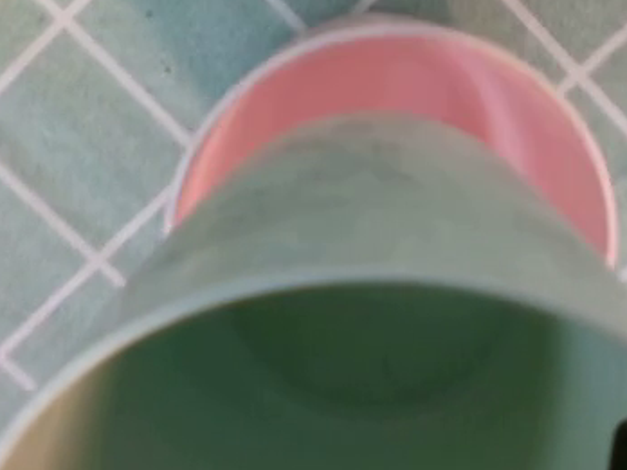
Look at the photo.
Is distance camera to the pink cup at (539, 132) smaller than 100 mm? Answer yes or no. No.
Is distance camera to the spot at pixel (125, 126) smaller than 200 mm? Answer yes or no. No.
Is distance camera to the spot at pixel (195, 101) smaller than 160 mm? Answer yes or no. No.
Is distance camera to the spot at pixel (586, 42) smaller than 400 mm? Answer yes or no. Yes.
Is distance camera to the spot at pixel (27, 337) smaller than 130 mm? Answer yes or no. No.
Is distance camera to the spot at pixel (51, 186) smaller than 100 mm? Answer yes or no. No.
